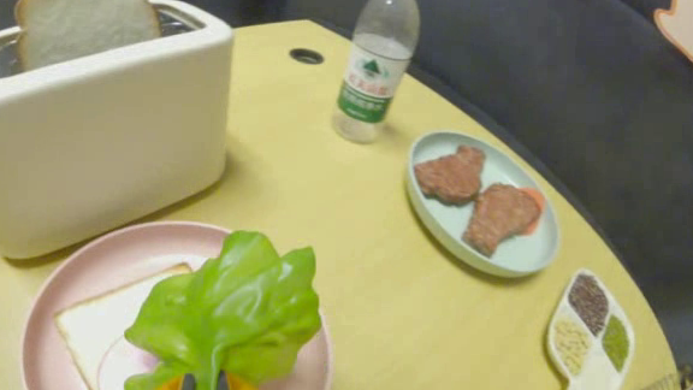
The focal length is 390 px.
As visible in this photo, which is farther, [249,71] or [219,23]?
[249,71]

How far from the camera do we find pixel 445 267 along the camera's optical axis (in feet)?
1.19

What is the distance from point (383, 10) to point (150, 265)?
1.072 ft

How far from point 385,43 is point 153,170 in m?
0.25

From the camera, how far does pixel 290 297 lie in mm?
155

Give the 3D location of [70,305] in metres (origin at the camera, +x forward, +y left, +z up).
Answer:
(0.203, 0.177, -0.084)

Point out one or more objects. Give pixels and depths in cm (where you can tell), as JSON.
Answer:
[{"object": "clear water bottle", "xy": [378, 59]}, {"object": "pale blue tray", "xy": [520, 258], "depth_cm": 38.9}, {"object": "pink plate", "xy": [69, 289], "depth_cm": 20.7}, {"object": "round yellow table", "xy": [430, 379], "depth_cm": 27.8}, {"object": "small divided dish", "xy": [590, 337]}, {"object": "white toaster", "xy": [75, 133], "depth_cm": 18.4}]

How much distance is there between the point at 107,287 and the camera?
0.23m

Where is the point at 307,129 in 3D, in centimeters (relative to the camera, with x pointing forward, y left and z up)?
(44.7, 4.2, 8.6)

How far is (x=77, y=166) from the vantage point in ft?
0.66

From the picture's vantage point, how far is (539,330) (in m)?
0.34

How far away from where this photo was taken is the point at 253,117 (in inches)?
17.16

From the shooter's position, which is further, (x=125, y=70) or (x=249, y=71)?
(x=249, y=71)

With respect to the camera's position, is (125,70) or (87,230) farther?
(87,230)

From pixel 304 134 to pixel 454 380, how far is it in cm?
32.3

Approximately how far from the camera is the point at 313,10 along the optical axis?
76.0cm

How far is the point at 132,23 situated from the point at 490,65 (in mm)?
576

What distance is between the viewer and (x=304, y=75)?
543 mm
